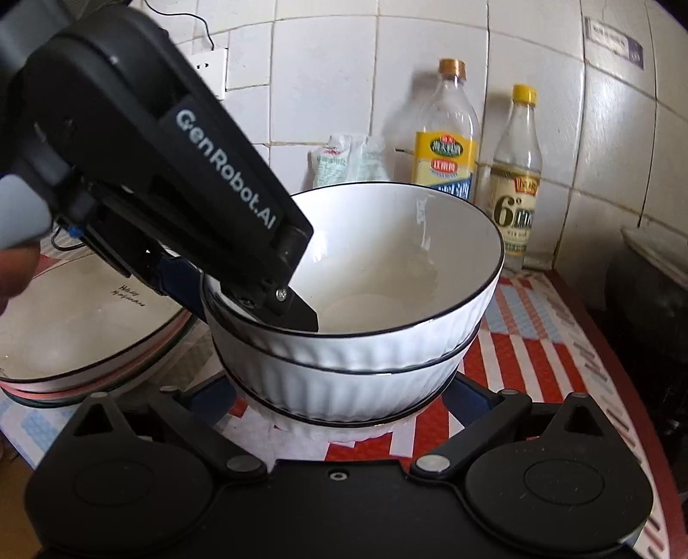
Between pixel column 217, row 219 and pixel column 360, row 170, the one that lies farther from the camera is pixel column 360, row 170.
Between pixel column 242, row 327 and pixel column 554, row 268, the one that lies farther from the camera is pixel column 554, row 268.
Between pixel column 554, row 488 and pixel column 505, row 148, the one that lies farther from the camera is pixel column 505, row 148.
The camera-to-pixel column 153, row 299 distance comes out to 24.3 centimeters.
